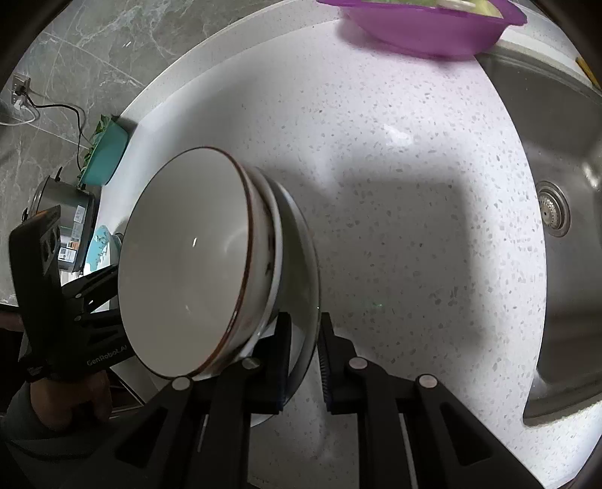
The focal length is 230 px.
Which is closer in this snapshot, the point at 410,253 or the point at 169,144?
the point at 410,253

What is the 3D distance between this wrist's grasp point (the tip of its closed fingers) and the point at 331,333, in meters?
0.024

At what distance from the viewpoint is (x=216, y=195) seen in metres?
0.157

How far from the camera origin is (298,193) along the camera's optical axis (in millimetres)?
163

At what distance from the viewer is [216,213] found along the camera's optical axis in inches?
6.52

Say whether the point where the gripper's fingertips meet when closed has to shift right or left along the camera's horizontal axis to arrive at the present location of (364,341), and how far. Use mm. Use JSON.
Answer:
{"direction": "right", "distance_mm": 36}

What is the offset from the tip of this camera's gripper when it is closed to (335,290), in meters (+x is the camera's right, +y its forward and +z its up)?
(0.019, 0.011, 0.017)

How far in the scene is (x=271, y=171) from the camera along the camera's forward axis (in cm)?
17.7

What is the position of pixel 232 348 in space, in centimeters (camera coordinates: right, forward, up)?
(-3.1, 9.4, -4.0)

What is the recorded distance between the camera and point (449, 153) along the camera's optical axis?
120mm

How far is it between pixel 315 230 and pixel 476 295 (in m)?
0.112

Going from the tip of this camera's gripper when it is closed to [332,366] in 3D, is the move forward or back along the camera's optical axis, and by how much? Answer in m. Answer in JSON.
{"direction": "back", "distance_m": 0.041}

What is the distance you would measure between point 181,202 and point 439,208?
0.593ft

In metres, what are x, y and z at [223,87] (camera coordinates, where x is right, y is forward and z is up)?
(-0.112, 0.245, 0.246)

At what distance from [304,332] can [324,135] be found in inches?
5.75

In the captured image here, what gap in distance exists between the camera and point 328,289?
0.142 metres

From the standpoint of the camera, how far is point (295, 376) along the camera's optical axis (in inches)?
4.40

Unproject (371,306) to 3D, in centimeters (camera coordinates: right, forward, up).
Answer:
(4.1, 13.0, -2.8)

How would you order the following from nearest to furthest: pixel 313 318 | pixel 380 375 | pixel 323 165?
pixel 380 375 < pixel 313 318 < pixel 323 165

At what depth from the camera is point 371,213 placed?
139 mm

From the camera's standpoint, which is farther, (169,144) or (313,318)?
(169,144)

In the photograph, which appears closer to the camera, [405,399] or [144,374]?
[405,399]

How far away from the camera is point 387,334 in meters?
0.123

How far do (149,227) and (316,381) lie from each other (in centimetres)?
16.5

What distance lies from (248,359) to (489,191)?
169 mm

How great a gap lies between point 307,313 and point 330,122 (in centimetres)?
14.8

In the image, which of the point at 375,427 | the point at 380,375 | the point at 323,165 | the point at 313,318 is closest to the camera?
the point at 375,427
